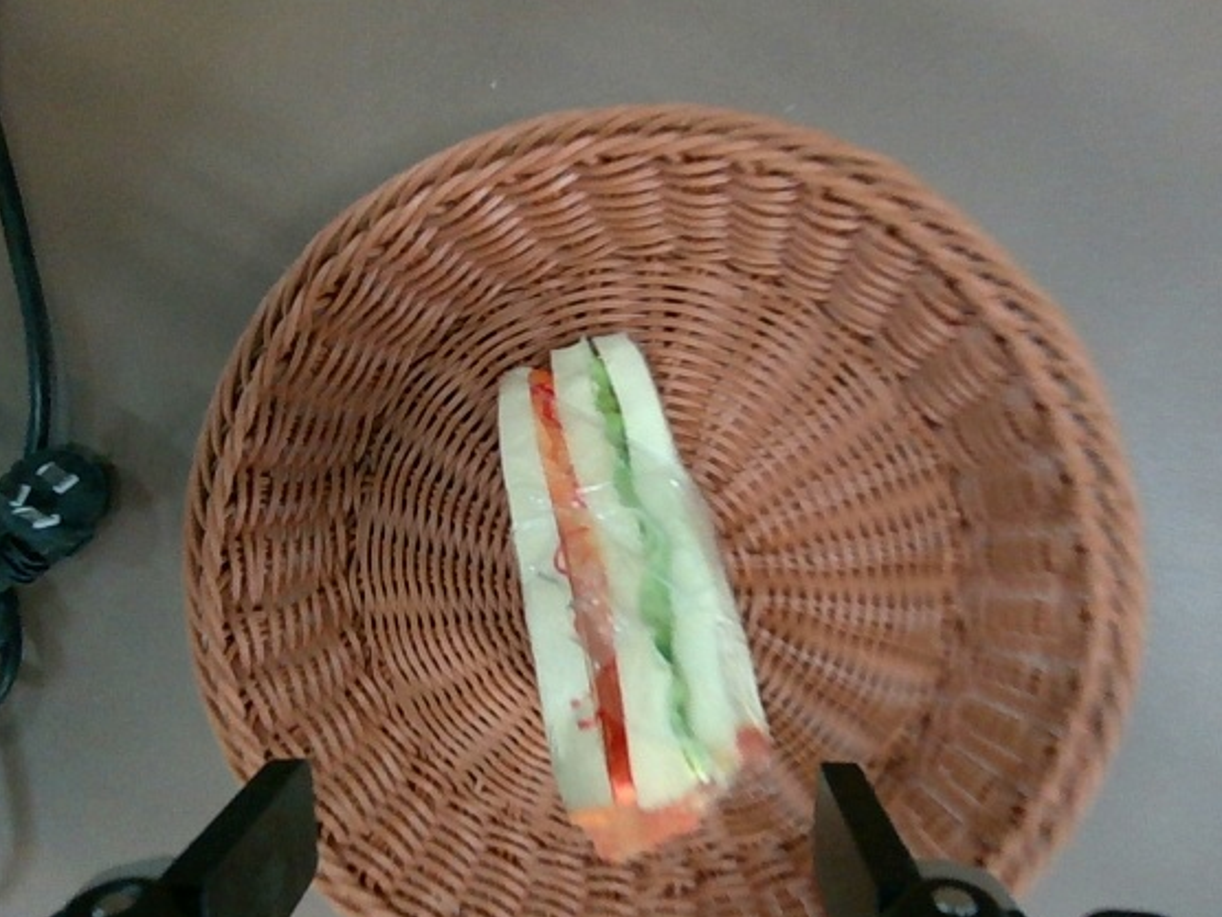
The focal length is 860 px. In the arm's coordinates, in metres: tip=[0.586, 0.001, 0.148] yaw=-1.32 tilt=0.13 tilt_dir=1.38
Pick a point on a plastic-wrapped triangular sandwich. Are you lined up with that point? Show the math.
Plastic-wrapped triangular sandwich: pixel (625, 601)
Spot straight below the gripper: (613, 680)
Offset right in the image ≈ 0.003 m
Offset up in the image ≈ 0.020 m
Image right, in the arm's axes = (cos(yaw), sin(yaw)) = (cos(-1.32), sin(-1.32)) = (0.248, -0.969)
Image up, in the arm's axes = (-sin(yaw), cos(yaw)) = (0.969, 0.248)
Move = offset right * image right + offset up * image up = 0.003 * (0.248, -0.969) + 0.020 * (0.969, 0.248) = (0.020, 0.002) m
New position = tip + move = (0.586, 0.001) + (0.020, 0.002) = (0.606, 0.003) m
Distance to move = sqrt(0.020^2 + 0.002^2) = 0.02010 m
Lined up (within 0.02 m)? 0.02010 >= 0.02, so no
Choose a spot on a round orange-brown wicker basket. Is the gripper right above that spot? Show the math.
Round orange-brown wicker basket: pixel (365, 383)
Spot straight below the gripper: (613, 680)
Offset right in the image ≈ -0.094 m
Offset up in the image ≈ 0.080 m
Image right, in the arm's axes = (cos(yaw), sin(yaw)) = (cos(-1.32), sin(-1.32)) = (0.248, -0.969)
Image up, in the arm's axes = (-sin(yaw), cos(yaw)) = (0.969, 0.248)
Move = offset right * image right + offset up * image up = -0.094 * (0.248, -0.969) + 0.080 * (0.969, 0.248) = (0.054, 0.111) m
New position = tip + move = (0.586, 0.001) + (0.054, 0.111) = (0.640, 0.112) m
Distance to move = sqrt(0.054^2 + 0.111^2) = 0.123 m
Lined up (within 0.02 m)? 0.123 >= 0.02, so no
